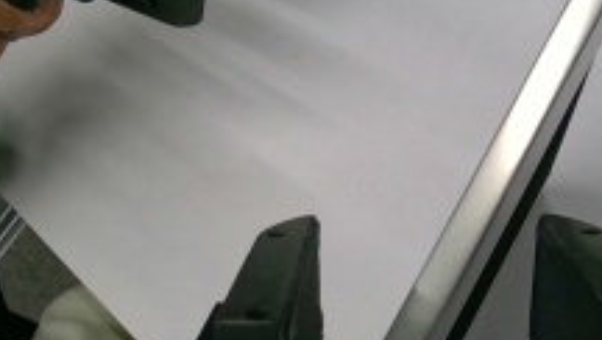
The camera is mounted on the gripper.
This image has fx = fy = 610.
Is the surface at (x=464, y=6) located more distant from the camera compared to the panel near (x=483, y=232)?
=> yes
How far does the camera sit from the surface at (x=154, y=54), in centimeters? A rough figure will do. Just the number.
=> 39
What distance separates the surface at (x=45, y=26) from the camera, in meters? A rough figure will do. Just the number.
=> 0.32
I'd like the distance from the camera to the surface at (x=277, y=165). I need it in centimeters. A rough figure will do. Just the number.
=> 32
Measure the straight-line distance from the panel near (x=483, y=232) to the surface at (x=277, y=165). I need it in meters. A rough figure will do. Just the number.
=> 0.24
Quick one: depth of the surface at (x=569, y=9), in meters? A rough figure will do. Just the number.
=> 0.10
